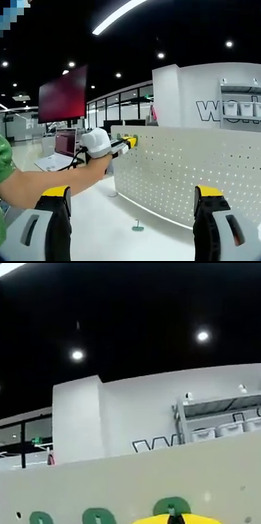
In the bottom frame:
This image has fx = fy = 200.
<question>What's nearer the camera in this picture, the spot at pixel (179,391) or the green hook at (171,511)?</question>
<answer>green hook at (171,511)</answer>
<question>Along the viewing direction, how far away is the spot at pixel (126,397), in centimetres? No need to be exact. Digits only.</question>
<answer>285</answer>
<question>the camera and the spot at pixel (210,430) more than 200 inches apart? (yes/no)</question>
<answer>No.</answer>
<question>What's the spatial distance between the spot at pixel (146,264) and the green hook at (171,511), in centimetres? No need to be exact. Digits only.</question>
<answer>230</answer>
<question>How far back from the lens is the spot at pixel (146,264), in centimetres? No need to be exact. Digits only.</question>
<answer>185</answer>
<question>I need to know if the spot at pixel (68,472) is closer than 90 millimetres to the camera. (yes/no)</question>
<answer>No.</answer>
